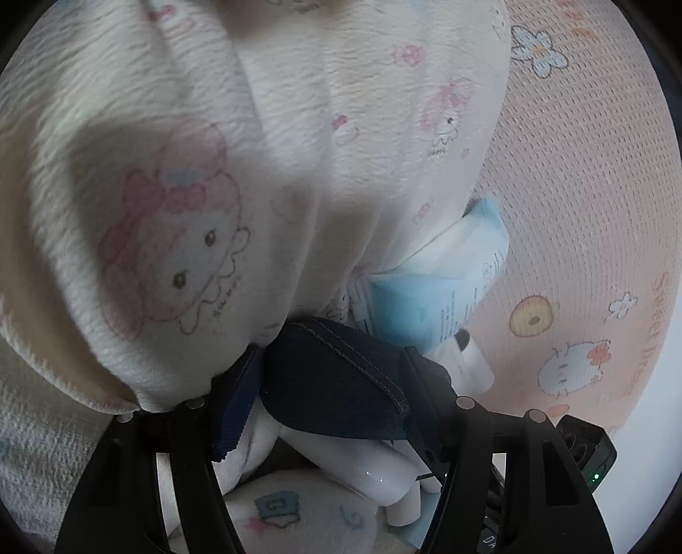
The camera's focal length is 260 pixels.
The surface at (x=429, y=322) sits 16.0 cm from the camera.
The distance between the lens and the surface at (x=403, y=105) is 7.3 cm.
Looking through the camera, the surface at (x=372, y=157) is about 8.2 cm away.
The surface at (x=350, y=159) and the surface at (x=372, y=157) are 0.9 cm apart.
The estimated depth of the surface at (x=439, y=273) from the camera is 15.8 cm.
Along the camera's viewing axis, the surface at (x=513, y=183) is 18.2 cm out.
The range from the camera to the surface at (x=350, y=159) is 7.8 cm.
